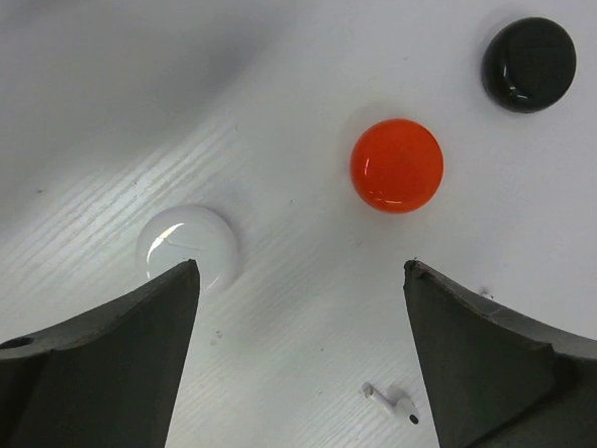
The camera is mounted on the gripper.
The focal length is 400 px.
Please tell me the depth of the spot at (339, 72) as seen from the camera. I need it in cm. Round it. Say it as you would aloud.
twenty-one centimetres
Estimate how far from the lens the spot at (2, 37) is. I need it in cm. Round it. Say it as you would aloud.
nineteen centimetres
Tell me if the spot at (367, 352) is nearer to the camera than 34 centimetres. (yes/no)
yes
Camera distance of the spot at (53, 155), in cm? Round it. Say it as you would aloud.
twenty centimetres
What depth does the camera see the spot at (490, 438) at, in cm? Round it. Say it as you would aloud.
eight centimetres
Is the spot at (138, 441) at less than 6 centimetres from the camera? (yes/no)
no
